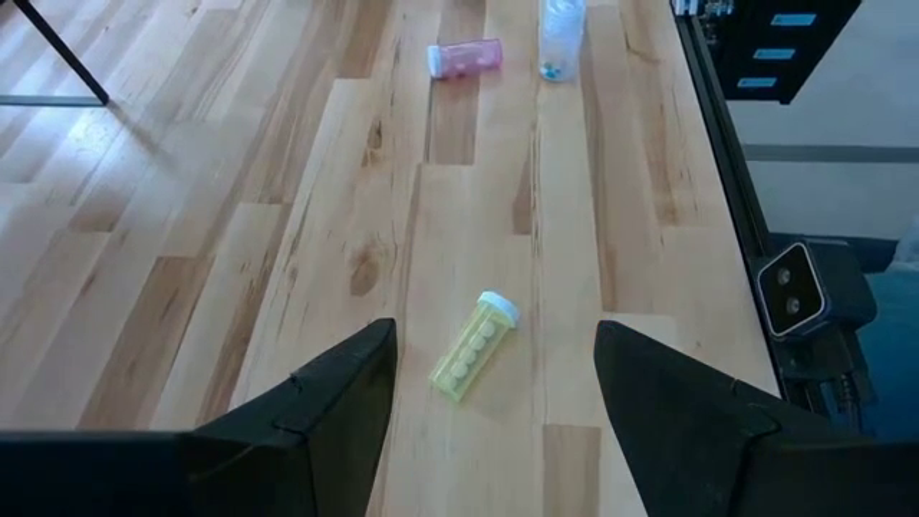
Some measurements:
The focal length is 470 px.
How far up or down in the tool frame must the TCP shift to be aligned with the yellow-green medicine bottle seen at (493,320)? down 7.8 cm
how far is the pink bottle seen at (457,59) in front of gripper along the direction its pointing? about 34.0 cm
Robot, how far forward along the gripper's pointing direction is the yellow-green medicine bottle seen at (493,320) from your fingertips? about 16.4 cm
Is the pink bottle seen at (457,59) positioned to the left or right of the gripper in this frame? left
